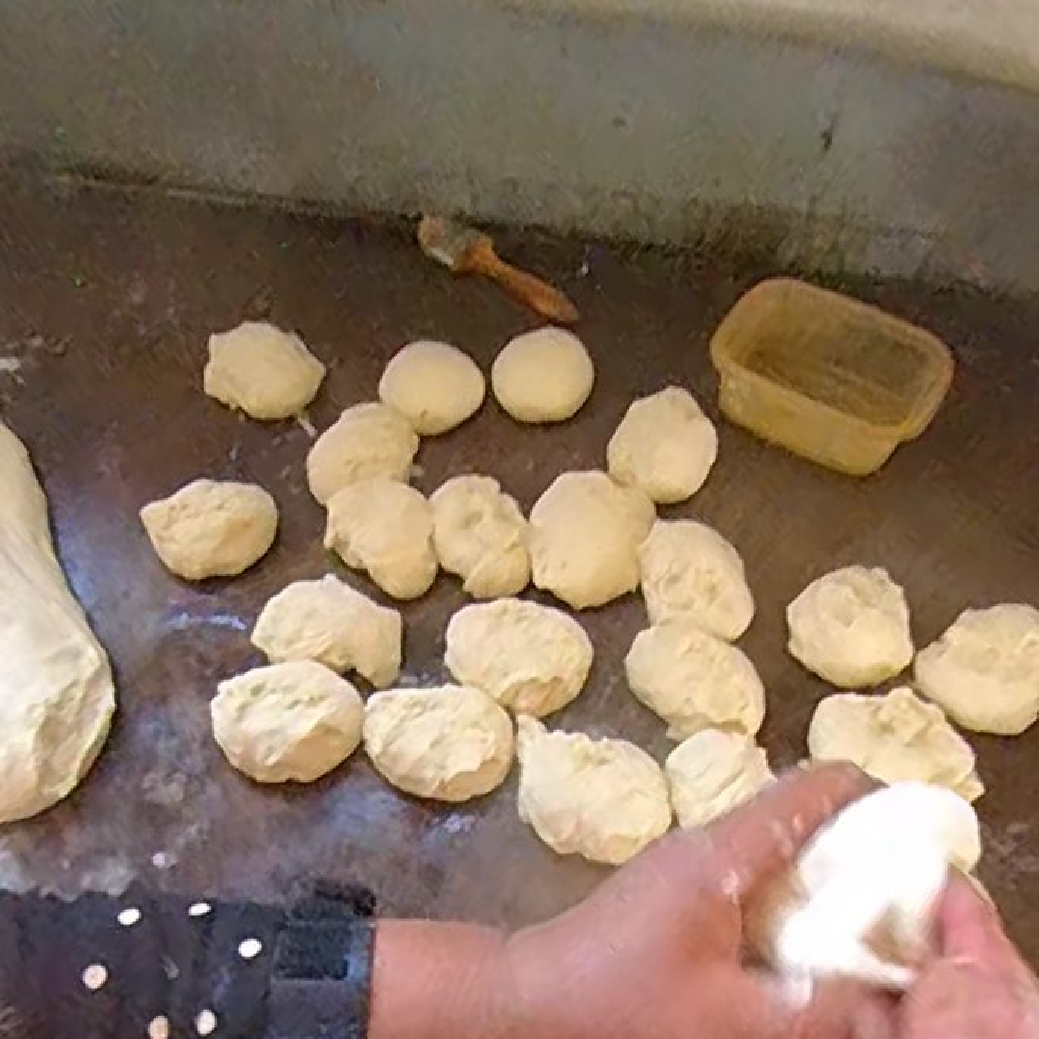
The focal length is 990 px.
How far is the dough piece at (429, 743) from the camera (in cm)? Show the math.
Edges: (362, 742), (515, 742)
Real size ≈ 9.1 cm
Apparent size = 515 - 362 = 153 px
Depth = focal length × real size / apparent size = 990 × 9.1 / 153 = 58.9 cm
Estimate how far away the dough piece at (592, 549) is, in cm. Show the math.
Edges: (592, 469), (592, 608)
Real size ≈ 9.4 cm
Apparent size = 608 - 469 = 139 px
Depth = focal length × real size / apparent size = 990 × 9.4 / 139 = 66.9 cm
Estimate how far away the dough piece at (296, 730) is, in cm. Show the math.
Edges: (210, 718), (364, 718)
Real size ≈ 9.5 cm
Apparent size = 364 - 210 = 154 px
Depth = focal length × real size / apparent size = 990 × 9.5 / 154 = 61.1 cm
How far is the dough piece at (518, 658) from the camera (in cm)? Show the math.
Edges: (443, 658), (593, 658)
Real size ≈ 9.4 cm
Apparent size = 593 - 443 = 150 px
Depth = focal length × real size / apparent size = 990 × 9.4 / 150 = 62.0 cm
